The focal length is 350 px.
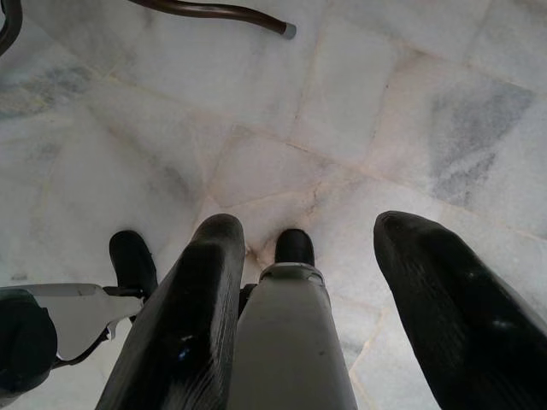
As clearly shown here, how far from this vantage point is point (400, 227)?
0.089 meters

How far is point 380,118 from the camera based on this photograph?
64.7cm

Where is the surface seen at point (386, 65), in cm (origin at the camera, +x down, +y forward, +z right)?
(-25.8, 65.0, 21.2)

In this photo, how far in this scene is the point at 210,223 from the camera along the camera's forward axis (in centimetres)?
9.5

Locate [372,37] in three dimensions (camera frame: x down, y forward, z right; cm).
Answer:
(-31.4, 65.4, 18.6)

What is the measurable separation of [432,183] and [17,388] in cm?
64.5

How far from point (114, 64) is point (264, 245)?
1.550 ft

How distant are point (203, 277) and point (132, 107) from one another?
0.705 meters

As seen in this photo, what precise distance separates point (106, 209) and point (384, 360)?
601mm

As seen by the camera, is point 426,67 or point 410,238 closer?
point 410,238

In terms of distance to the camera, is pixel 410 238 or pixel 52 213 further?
pixel 52 213

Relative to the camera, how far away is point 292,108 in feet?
2.163

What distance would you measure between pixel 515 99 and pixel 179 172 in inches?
25.41

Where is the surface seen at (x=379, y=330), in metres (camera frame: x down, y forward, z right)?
(0.234, 0.626, 0.190)

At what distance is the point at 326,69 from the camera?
65.8cm

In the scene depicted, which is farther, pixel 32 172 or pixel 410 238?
pixel 32 172

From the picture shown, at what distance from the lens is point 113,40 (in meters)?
0.692

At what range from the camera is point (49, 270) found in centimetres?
68.7

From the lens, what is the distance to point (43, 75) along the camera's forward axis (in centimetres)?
70.0

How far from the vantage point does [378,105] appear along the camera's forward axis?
2.126ft

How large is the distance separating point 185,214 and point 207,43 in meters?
0.339
